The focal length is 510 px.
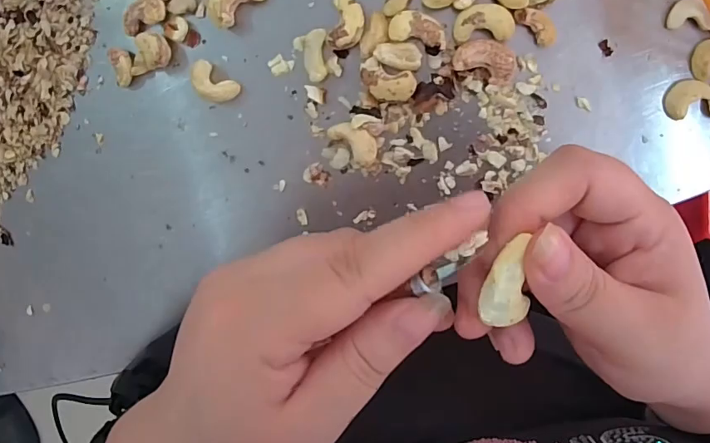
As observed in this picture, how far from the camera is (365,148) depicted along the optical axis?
0.223 m

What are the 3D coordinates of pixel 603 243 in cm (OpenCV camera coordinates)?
(7.8, 0.8, 14.8)

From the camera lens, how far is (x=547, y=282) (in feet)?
0.431

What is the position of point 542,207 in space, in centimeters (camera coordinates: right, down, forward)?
(5.2, -0.3, 13.7)

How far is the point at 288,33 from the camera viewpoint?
0.734 feet

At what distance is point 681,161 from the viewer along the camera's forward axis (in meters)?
0.214

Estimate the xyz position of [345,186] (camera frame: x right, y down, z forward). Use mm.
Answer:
(-4, -16, 237)

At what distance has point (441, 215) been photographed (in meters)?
0.136

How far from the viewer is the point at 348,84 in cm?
22.6

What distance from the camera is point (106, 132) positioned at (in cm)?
24.8

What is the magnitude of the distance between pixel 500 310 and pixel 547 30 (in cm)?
13.2

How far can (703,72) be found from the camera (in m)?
0.196

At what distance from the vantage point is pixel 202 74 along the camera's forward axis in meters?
0.223
